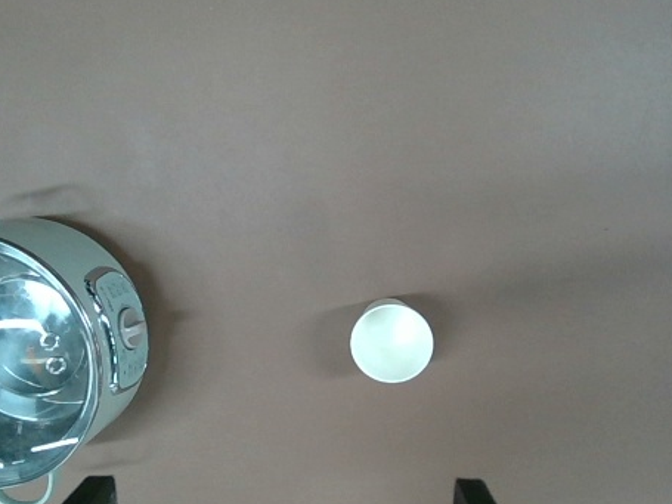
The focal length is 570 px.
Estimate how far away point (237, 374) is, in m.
0.644
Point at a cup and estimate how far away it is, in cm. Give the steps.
Location: (393, 339)
Edge pixels: (357, 320), (425, 365)
Span in the image = sqrt((425 - 357)**2 + (365 - 320)**2) = 82 px
Real span ~ 7.7 cm
Distance from the camera = focal length * real span / span in the image = 570 * 7.7 / 82 = 53.5 cm
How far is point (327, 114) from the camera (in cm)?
58.6
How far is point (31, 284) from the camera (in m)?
0.565
